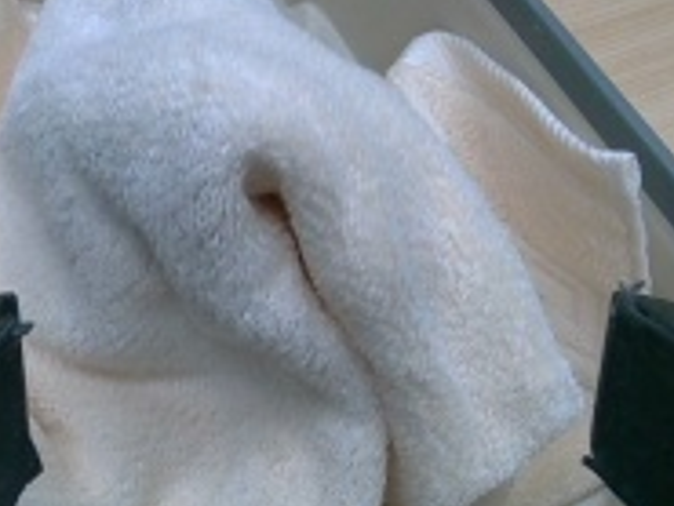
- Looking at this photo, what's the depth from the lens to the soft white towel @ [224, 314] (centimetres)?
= 14.7
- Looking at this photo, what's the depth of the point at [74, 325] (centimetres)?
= 17.4
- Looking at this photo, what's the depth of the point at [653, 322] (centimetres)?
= 9.3
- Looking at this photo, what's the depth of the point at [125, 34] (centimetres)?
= 17.4
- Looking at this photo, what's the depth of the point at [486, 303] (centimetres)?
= 17.2
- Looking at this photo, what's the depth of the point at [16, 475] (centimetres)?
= 8.7
